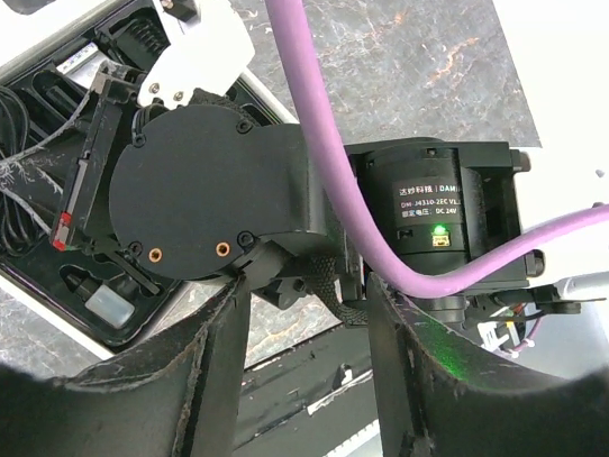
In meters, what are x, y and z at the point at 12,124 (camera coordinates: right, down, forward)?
(-0.218, -0.078, 0.330)

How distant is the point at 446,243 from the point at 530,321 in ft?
1.905

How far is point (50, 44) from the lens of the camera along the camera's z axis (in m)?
0.343

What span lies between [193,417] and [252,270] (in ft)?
0.239

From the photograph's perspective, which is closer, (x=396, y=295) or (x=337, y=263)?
(x=396, y=295)

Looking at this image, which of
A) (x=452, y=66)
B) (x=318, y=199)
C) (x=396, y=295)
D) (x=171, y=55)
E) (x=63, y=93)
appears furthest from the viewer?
(x=452, y=66)

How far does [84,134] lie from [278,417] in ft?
1.065

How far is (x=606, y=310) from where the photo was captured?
78.2 centimetres

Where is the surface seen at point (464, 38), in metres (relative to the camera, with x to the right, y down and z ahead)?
(0.265, -0.315, 0.718)

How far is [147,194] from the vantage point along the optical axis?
14.2 cm

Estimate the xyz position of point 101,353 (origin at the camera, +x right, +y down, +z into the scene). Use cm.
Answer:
(-14.7, 9.1, 32.0)

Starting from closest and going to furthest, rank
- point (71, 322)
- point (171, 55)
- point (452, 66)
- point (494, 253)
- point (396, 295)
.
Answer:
point (396, 295) < point (494, 253) < point (171, 55) < point (71, 322) < point (452, 66)

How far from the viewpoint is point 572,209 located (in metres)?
0.182

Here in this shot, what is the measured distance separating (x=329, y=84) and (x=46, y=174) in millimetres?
377

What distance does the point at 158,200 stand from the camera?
141 mm

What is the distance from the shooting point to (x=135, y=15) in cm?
38.7

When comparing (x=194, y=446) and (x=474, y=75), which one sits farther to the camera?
(x=474, y=75)

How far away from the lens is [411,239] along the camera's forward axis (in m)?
0.180

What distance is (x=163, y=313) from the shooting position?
0.351 m

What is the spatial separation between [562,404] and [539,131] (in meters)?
0.899

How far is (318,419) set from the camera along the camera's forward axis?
18.11 inches

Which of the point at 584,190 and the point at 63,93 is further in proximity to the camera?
the point at 63,93

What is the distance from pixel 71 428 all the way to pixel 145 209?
0.337 feet
